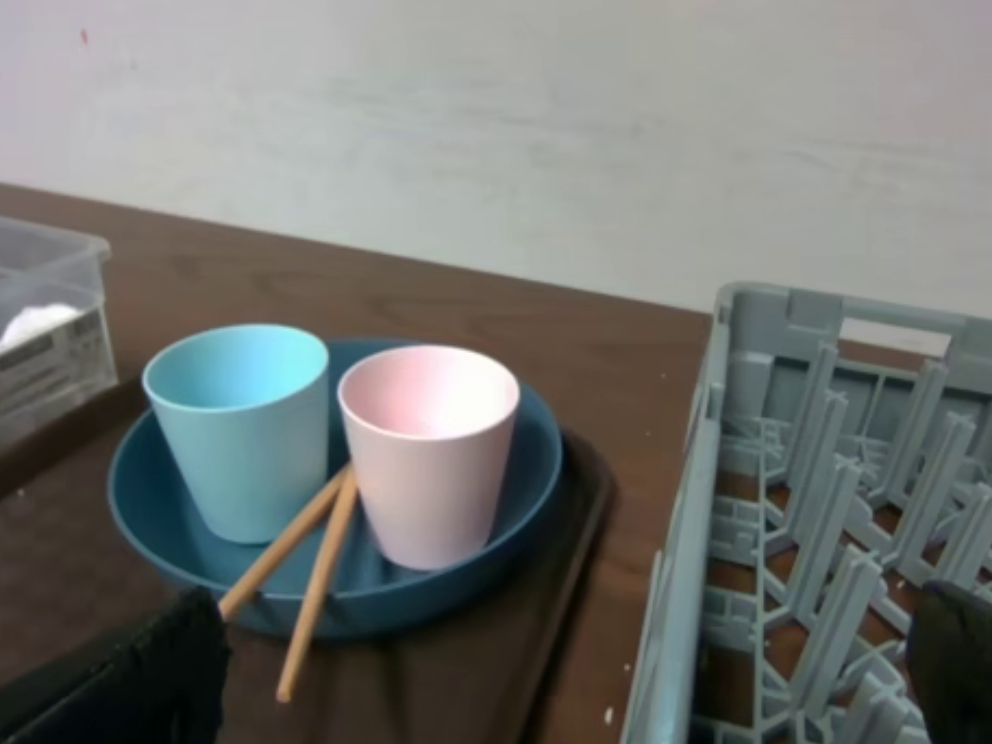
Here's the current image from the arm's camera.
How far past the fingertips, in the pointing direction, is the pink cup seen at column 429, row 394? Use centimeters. 22.5 cm ahead.
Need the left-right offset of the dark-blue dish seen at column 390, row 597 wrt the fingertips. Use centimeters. For the dark-blue dish seen at column 390, row 597: 6.1 cm left.
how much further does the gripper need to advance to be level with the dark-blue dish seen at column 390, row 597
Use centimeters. About 13.7 cm.
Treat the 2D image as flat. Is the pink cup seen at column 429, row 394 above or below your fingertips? The pink cup seen at column 429, row 394 appears above the fingertips in the 2D image.
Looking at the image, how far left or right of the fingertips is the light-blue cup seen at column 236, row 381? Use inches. 5.9 in left.
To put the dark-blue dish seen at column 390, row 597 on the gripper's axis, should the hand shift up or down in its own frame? To aim directly at the dark-blue dish seen at column 390, row 597, the end effector must shift, in its own frame, down.
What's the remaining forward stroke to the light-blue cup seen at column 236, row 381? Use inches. 9.1 in forward.
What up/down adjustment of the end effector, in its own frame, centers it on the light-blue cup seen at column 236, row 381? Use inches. For the arm to point straight at the light-blue cup seen at column 236, row 381, its up/down shift in the gripper's frame is 2.5 in down.
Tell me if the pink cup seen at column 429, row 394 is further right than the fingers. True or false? false
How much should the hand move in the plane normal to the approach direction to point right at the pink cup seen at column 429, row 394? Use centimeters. The in-plane displacement from the gripper axis to the pink cup seen at column 429, row 394 amounts to 5.8 cm left and 6.7 cm down.
